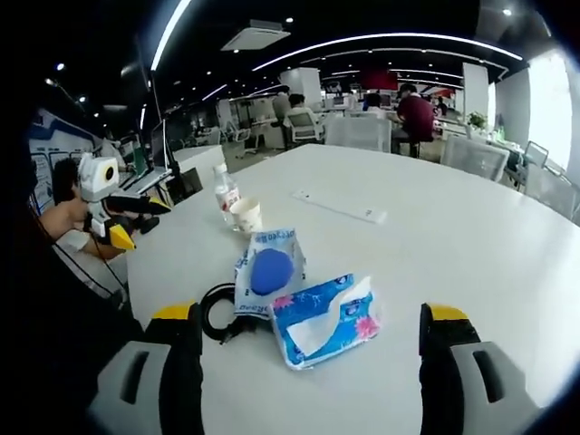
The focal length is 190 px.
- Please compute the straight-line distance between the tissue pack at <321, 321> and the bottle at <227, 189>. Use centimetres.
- About 36.5 cm.
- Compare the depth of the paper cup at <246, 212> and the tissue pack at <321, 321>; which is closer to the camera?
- The tissue pack is nearer.
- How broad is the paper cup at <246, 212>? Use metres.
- Maybe 0.063 m.
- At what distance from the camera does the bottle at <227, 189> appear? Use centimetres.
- It's about 43.1 cm away.
